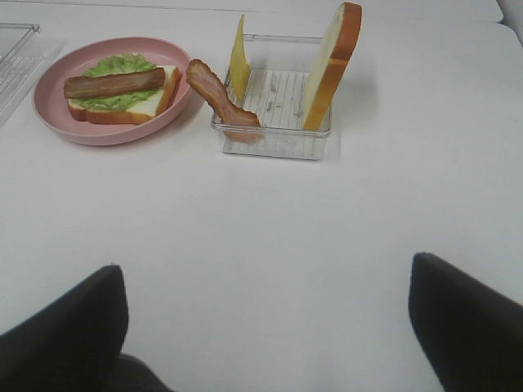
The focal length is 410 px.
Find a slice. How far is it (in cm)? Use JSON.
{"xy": [340, 38], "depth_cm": 40.4}
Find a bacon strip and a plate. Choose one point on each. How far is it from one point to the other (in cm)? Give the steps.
Bacon strip: pixel (120, 83), depth ≈ 51.3 cm
Plate: pixel (50, 104), depth ≈ 52.7 cm
Gap across the image ≈ 9.7 cm
Depth gap = 52.7 − 51.3 = 1.4 cm
Straight-line distance = √(gap across the image² + depth gap²) = √(9.7² + 1.4²) = 9.8 cm
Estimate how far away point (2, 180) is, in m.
0.466
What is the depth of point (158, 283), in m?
0.378
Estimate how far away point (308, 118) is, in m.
0.467
